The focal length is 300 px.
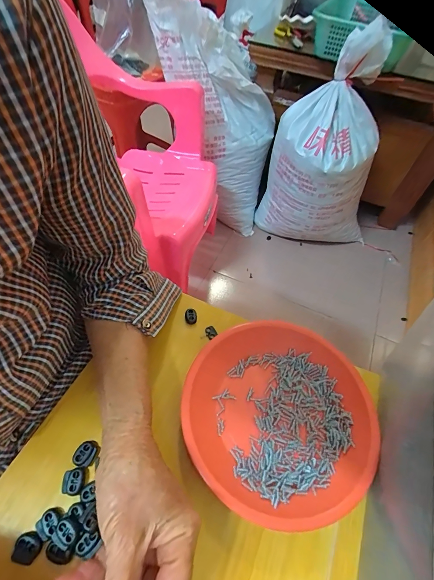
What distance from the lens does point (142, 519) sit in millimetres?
198

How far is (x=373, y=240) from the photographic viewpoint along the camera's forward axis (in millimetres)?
1286

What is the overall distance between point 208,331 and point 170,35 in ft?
2.71

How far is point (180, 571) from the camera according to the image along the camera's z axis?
196 mm

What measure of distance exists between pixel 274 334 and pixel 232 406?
0.10 meters

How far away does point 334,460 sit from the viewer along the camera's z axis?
0.29m

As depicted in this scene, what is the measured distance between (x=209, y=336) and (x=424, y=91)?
0.95 metres

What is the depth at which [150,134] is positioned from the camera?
4.115 ft

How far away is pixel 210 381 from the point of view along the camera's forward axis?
1.085ft

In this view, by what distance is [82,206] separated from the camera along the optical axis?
24.0cm

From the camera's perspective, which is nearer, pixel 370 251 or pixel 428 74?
pixel 428 74

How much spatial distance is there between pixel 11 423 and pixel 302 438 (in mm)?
279

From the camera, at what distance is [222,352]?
1.145 ft

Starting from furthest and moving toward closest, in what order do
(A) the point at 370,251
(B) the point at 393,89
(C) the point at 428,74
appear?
(A) the point at 370,251, (C) the point at 428,74, (B) the point at 393,89

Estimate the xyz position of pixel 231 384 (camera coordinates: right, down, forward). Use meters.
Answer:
(0.017, 0.107, 0.336)

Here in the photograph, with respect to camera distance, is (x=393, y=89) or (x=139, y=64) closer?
(x=393, y=89)

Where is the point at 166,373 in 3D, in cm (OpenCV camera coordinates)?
(-6.1, 9.9, 35.2)

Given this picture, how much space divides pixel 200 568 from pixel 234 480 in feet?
0.24

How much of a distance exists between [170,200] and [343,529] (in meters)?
0.76

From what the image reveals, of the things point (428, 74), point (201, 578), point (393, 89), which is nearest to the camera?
point (201, 578)

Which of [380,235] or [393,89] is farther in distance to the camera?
[380,235]

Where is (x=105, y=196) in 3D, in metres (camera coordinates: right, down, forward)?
(-0.098, -0.081, 0.258)

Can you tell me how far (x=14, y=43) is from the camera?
14.1 cm
